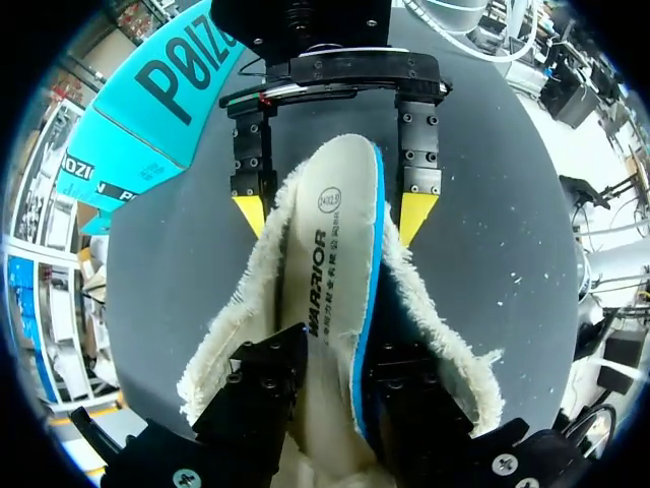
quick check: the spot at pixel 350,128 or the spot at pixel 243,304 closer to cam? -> The spot at pixel 243,304.
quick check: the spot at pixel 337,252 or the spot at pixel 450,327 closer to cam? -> The spot at pixel 337,252.
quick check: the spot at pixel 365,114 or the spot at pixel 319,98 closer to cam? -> The spot at pixel 319,98.
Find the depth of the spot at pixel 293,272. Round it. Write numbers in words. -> Four inches.
